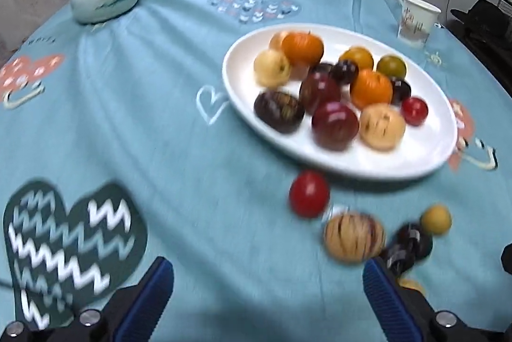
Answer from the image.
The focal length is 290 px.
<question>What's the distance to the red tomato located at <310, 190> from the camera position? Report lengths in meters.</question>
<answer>It's roughly 0.203 m from the lens.</answer>
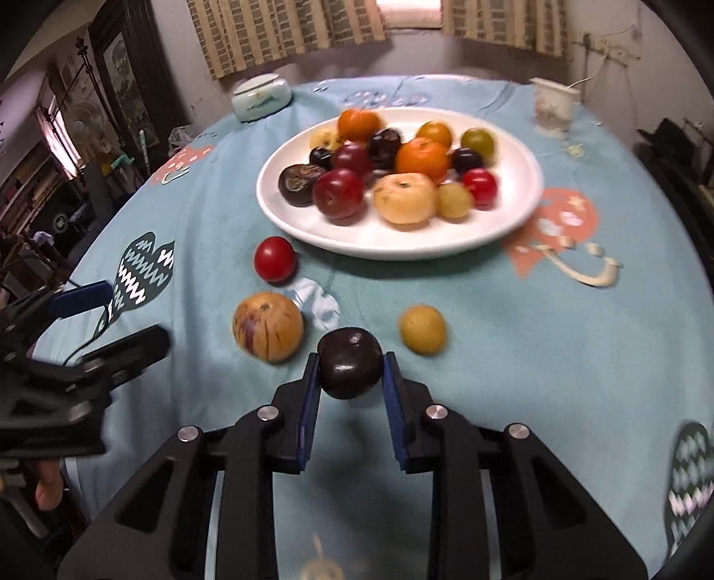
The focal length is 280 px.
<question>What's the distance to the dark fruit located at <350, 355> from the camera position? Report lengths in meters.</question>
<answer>It's roughly 0.112 m from the lens.</answer>
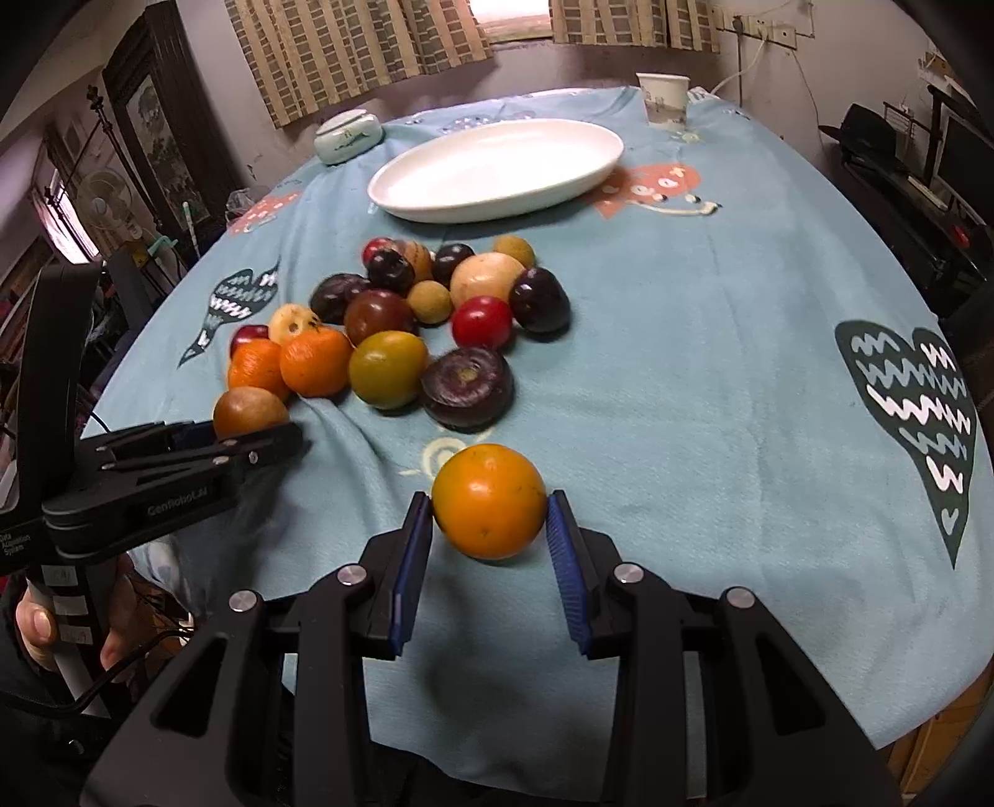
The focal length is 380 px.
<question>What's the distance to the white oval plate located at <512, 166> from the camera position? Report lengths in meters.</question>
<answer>It's roughly 0.348 m from the lens.</answer>
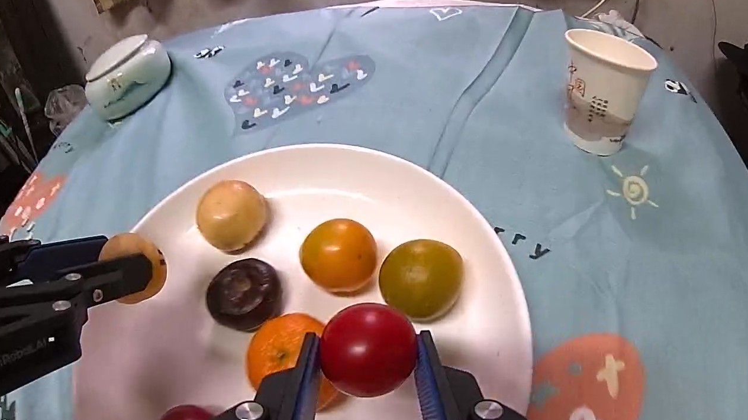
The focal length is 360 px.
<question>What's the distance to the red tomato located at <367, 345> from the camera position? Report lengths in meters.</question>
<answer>It's roughly 0.106 m from the lens.</answer>
